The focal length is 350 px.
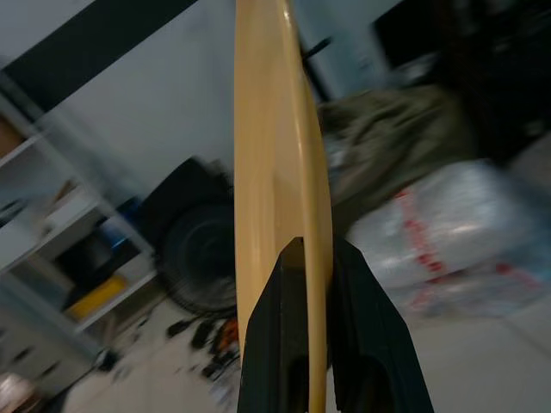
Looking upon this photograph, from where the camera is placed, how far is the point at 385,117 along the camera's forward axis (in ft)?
3.240

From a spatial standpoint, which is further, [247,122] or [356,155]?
[356,155]

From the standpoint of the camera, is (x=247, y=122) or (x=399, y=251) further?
(x=399, y=251)

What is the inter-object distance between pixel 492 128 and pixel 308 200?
115.0cm

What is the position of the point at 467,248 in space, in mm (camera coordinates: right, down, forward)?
(432, 105, 781)

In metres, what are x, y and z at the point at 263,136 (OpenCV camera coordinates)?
(-0.006, -0.035, 0.186)

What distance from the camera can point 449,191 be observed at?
835 millimetres

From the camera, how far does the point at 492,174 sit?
806 mm

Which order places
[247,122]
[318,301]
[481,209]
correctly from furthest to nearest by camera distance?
[481,209] > [247,122] > [318,301]

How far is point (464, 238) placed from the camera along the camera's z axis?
78.2cm

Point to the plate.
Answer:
(278, 172)

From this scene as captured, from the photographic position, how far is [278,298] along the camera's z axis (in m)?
0.074

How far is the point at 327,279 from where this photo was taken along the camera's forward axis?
7.6 cm

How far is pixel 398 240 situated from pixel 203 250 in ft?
1.618

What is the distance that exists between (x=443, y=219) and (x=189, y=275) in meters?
0.637

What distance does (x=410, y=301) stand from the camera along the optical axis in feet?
2.926

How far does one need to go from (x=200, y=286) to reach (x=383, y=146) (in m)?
0.598

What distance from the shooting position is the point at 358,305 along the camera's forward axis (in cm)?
7.1
